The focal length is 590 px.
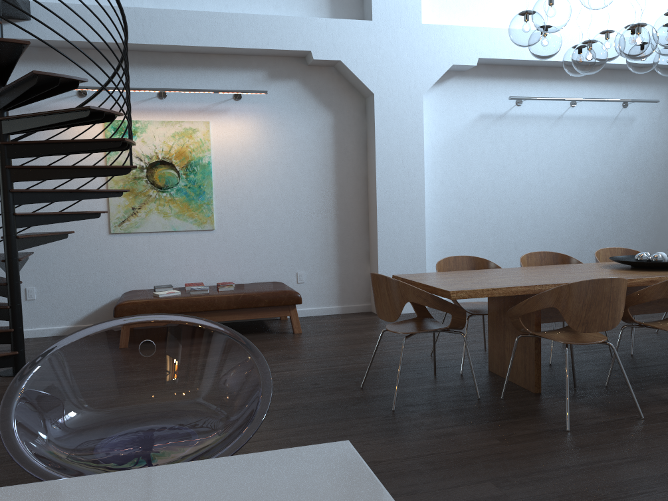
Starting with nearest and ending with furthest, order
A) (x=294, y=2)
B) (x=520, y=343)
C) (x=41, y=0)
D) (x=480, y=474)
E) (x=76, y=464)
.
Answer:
(x=76, y=464) < (x=480, y=474) < (x=520, y=343) < (x=41, y=0) < (x=294, y=2)

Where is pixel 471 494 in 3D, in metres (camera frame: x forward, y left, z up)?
(2.57, -0.60, -1.06)

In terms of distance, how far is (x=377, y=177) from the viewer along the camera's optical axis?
22.2ft

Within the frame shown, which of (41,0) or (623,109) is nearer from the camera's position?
(41,0)

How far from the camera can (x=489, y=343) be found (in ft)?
14.6

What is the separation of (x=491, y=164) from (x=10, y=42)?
547 cm

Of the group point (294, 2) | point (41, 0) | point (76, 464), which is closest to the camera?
point (76, 464)

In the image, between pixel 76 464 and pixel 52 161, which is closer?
pixel 76 464

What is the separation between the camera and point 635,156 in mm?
8014

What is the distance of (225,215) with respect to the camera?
6632mm

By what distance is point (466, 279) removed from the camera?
13.2ft

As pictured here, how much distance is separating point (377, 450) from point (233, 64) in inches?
192

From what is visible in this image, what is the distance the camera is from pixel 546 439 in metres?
3.13

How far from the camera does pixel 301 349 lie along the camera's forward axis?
209 inches

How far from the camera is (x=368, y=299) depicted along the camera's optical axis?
714 centimetres

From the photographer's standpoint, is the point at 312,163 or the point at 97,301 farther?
the point at 312,163

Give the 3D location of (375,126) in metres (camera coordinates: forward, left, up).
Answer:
(6.71, -0.47, 1.41)

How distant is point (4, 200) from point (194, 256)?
2215 millimetres

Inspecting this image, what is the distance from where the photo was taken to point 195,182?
21.4ft

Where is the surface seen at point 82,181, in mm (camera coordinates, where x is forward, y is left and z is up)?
(6222, 2657, 733)

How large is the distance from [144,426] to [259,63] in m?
5.89

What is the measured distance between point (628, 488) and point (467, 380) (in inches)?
66.5

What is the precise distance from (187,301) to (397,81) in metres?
3.40
